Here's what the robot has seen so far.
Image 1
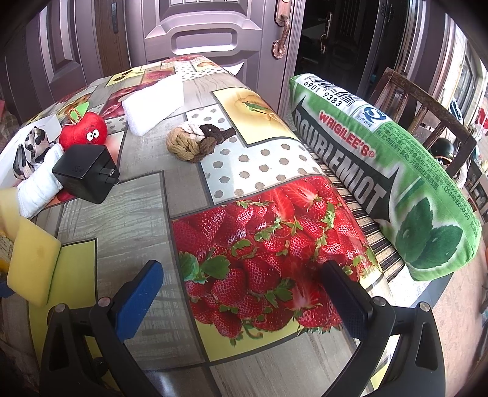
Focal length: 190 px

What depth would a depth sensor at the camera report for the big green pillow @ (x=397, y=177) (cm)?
26.3 centimeters.
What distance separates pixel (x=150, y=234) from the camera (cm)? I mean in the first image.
12.6 centimeters.
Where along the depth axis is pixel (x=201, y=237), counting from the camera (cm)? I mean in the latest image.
12.7 centimeters.
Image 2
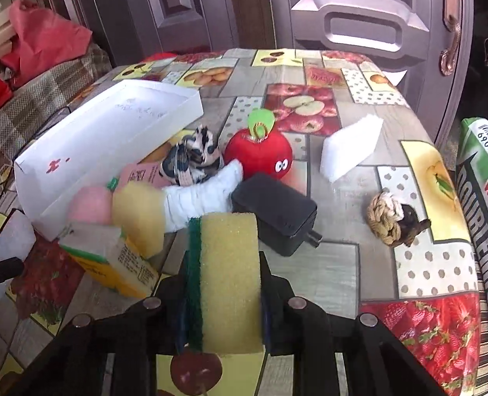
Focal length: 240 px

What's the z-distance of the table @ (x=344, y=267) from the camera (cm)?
18.7 centimeters.
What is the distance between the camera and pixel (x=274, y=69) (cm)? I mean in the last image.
46.4 centimeters.
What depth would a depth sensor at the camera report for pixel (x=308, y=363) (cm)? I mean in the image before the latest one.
7.7 centimeters.
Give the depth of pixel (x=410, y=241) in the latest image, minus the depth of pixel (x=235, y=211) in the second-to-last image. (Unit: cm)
3.0 centimeters.
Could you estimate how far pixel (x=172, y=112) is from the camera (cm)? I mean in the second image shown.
30.7 centimeters.
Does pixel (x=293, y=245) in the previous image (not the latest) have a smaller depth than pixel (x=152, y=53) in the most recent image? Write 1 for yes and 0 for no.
1
